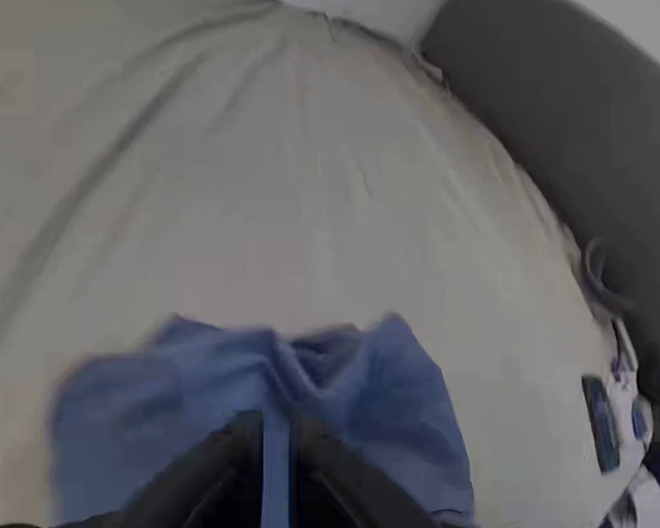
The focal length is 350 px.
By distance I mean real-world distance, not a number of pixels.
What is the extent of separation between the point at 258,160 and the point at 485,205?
0.397m

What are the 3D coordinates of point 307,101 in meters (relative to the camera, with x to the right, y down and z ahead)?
(-0.030, -0.247, 0.502)

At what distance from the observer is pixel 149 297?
0.215 m

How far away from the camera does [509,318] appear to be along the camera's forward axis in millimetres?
395

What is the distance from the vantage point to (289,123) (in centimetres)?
43.4

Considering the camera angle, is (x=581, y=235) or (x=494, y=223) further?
(x=581, y=235)

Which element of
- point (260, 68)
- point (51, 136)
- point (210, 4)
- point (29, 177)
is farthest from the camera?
point (210, 4)

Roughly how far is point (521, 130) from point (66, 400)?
3.663 feet

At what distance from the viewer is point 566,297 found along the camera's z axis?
0.519 metres

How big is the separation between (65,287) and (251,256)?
0.470 feet

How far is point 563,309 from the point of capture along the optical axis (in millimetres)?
488

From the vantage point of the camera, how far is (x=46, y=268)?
7.37 inches

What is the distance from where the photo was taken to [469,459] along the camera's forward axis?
255 millimetres

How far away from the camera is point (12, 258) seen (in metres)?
0.177

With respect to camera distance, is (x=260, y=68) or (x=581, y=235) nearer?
(x=260, y=68)

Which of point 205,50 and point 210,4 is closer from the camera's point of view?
point 205,50

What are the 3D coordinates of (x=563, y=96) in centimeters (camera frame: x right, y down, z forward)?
(63.9, -43.9, 75.7)

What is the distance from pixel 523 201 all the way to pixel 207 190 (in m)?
0.655

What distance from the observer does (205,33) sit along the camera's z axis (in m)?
0.534

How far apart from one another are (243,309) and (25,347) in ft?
0.491

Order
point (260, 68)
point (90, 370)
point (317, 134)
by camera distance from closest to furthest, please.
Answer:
point (90, 370)
point (317, 134)
point (260, 68)

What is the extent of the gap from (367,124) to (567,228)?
1.883 ft

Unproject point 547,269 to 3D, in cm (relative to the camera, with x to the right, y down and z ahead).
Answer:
(37.2, 1.0, 53.7)
